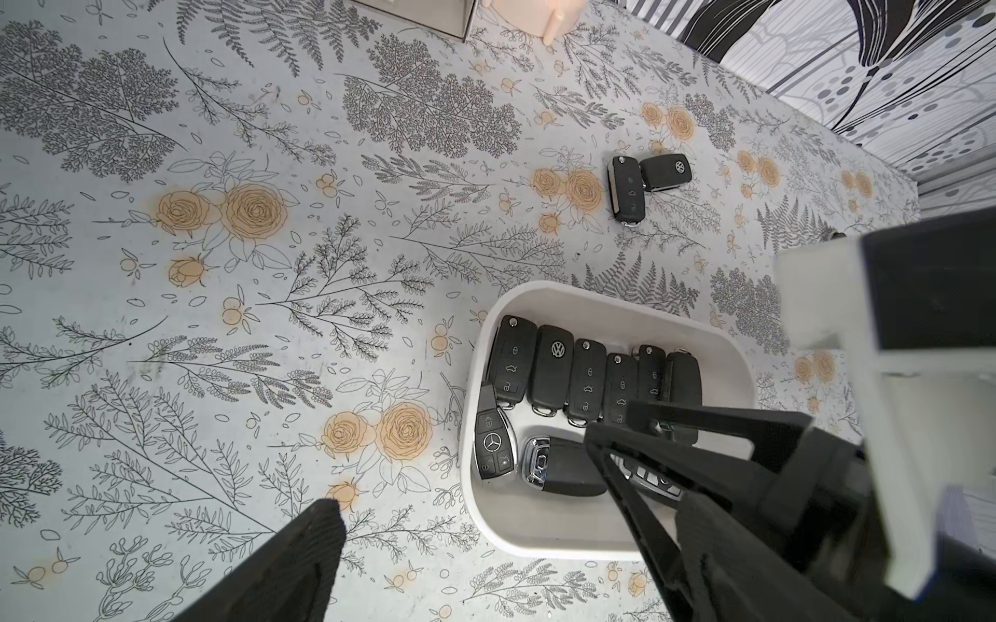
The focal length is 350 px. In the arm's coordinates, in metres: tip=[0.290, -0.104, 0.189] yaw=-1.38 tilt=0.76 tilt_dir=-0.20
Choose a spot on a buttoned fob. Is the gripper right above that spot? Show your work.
Buttoned fob: at (493, 430)
Spot straight below the gripper: (422, 438)
Offset right in the image ≈ 0.050 m
Offset up in the image ≈ 0.005 m
Image right, in the arm's axes = (cos(yaw), sin(yaw)) = (cos(-1.38), sin(-1.38)) = (0.190, -0.982)
Image up, in the arm's axes = (-sin(yaw), cos(yaw)) = (0.982, 0.190)
Move = offset right × image right + offset up × image up = 0.050 × (0.190, -0.982) + 0.005 × (0.982, 0.190) = (0.014, -0.048) m
New position = tip + move = (0.290, -0.104) + (0.014, -0.048) = (0.304, -0.152) m
Distance to move = √(0.014² + (-0.048)²) = 0.050 m
Lined up (within 0.02 m)? 0.050 ≥ 0.02, so no
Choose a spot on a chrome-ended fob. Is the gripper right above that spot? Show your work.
Chrome-ended fob: at (510, 364)
Spot straight below the gripper: (422, 438)
Offset right in the image ≈ 0.063 m
Offset up in the image ≈ 0.052 m
Image right, in the arm's axes = (cos(yaw), sin(yaw)) = (cos(-1.38), sin(-1.38)) = (0.190, -0.982)
Image up, in the arm's axes = (-sin(yaw), cos(yaw)) = (0.982, 0.190)
Move = offset right × image right + offset up × image up = 0.063 × (0.190, -0.982) + 0.052 × (0.982, 0.190) = (0.063, -0.052) m
New position = tip + move = (0.290, -0.104) + (0.063, -0.052) = (0.353, -0.156) m
Distance to move = √(0.063² + (-0.052)²) = 0.082 m
Lined up (within 0.02 m)? 0.082 ≥ 0.02, so no
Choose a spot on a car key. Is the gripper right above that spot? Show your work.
Car key: at (555, 353)
Spot straight below the gripper: (422, 438)
Offset right in the image ≈ 0.104 m
Offset up in the image ≈ 0.061 m
Image right, in the arm's axes = (cos(yaw), sin(yaw)) = (cos(-1.38), sin(-1.38)) = (0.190, -0.982)
Image up, in the arm's axes = (-sin(yaw), cos(yaw)) = (0.982, 0.190)
Move = offset right × image right + offset up × image up = 0.104 × (0.190, -0.982) + 0.061 × (0.982, 0.190) = (0.080, -0.091) m
New position = tip + move = (0.290, -0.104) + (0.080, -0.091) = (0.370, -0.195) m
Distance to move = √(0.080² + (-0.091)²) = 0.121 m
Lined up (within 0.02 m)? 0.121 ≥ 0.02, so no
